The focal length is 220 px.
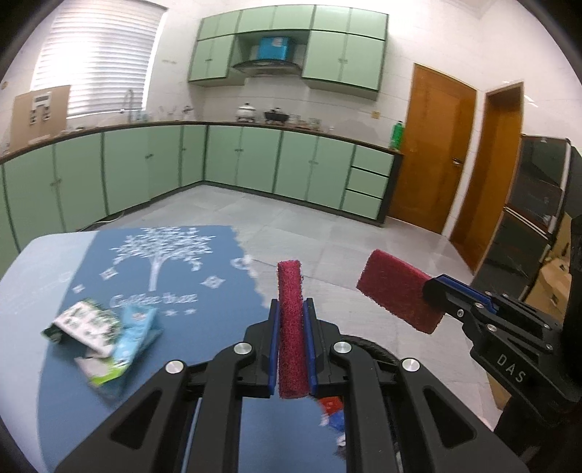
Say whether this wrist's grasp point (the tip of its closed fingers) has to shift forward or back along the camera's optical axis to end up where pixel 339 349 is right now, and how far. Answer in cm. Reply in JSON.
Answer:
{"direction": "back", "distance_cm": 5.4}

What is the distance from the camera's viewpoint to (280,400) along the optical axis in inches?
7.31

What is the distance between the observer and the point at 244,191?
94.33 inches

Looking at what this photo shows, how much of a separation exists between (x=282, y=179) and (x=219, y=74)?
1555 millimetres

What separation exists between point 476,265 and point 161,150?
3259 mm

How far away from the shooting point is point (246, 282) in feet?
1.095

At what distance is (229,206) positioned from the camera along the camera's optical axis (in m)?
1.980

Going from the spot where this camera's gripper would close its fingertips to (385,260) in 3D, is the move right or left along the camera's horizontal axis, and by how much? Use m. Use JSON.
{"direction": "right", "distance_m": 0.079}

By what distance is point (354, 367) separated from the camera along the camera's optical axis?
67 mm

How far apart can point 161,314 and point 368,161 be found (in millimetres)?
2053

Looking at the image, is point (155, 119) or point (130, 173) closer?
point (130, 173)

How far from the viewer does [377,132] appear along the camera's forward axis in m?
2.159

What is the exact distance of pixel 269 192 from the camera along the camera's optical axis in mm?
2313

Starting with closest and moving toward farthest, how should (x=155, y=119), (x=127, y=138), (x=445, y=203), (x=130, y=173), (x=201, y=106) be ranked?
(x=127, y=138)
(x=130, y=173)
(x=155, y=119)
(x=445, y=203)
(x=201, y=106)

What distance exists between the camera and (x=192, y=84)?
2.137 meters

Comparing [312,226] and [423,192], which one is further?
[423,192]

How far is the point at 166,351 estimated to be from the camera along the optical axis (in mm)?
202

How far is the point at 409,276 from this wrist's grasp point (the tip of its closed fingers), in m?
0.096

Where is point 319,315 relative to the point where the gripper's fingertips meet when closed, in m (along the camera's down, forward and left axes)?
(0.275, 0.856, -0.132)

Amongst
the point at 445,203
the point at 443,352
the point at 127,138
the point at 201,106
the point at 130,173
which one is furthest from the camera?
the point at 201,106

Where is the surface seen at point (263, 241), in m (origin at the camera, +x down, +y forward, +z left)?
(-0.045, 1.500, 0.186)

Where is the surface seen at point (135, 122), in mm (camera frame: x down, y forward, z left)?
(-1311, 1627, 1621)

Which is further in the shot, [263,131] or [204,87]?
[204,87]

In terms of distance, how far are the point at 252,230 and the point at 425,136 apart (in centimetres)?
218.0

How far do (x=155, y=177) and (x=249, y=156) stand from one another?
99.4cm

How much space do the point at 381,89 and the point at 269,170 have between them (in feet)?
5.348

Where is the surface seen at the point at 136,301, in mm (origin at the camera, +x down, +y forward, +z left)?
(75, 249, 215)
